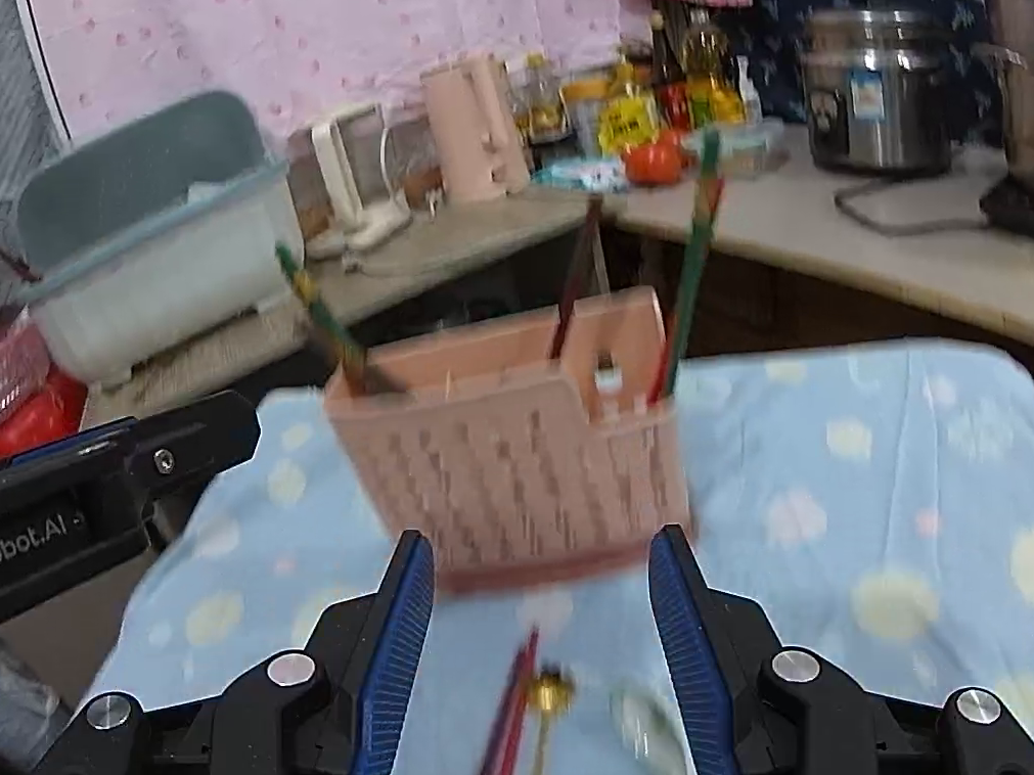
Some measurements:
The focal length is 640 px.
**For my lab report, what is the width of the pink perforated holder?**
177 mm

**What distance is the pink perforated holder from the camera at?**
333 mm

